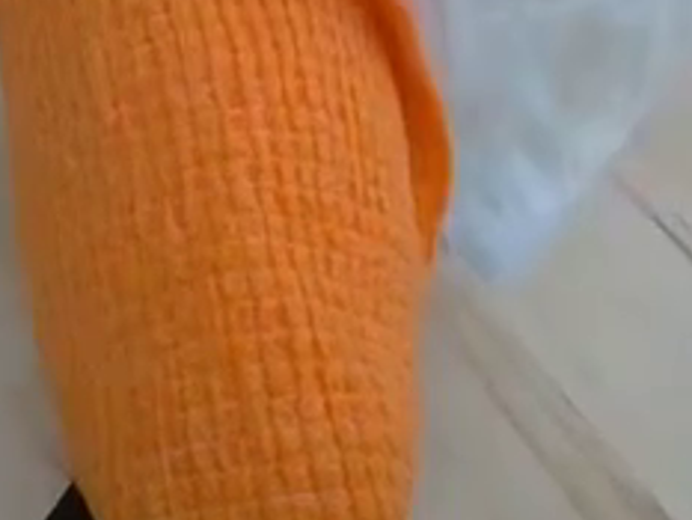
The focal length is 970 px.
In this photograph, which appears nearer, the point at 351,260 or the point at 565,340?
the point at 351,260

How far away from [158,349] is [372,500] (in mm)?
22

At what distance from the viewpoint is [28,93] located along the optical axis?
93 mm

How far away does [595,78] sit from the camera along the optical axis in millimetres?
178

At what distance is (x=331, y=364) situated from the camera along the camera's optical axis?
0.08 metres

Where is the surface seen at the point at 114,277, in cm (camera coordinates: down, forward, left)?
(0.1, 8.5, 2.1)

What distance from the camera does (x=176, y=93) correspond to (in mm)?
88

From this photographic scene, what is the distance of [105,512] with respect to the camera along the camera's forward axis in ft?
0.26

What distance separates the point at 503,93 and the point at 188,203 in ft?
0.31

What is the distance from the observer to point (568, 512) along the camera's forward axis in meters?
0.15

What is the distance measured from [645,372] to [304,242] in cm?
9.1

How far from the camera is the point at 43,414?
0.438ft

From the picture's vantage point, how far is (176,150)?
3.41 inches

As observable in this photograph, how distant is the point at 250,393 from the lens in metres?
0.08

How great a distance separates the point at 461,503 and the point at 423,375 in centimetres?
2.0

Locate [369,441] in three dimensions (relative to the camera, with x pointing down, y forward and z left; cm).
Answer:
(1.5, 8.3, -0.2)

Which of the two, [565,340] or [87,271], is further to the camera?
[565,340]

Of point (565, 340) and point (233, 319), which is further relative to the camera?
point (565, 340)

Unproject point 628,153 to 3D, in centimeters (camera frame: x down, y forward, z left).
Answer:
(-1.7, 17.7, -4.5)

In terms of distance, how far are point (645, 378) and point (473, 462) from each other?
0.104ft
